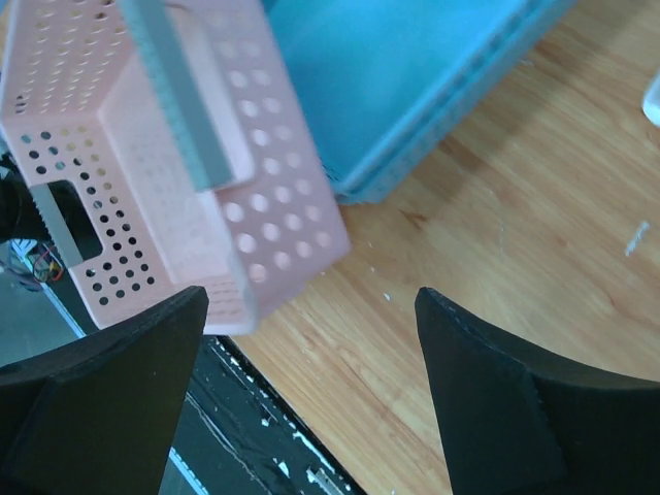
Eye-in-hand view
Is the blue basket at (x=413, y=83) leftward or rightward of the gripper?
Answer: Right.
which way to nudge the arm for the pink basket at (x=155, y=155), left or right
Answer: Left.
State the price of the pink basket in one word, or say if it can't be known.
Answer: Unknown
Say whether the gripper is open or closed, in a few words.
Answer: It is open.
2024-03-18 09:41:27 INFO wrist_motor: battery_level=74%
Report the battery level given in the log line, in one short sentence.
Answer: The battery level is 74%.
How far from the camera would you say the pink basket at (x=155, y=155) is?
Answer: 35.3 centimeters.
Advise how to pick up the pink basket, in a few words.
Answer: Grip its rim gently.
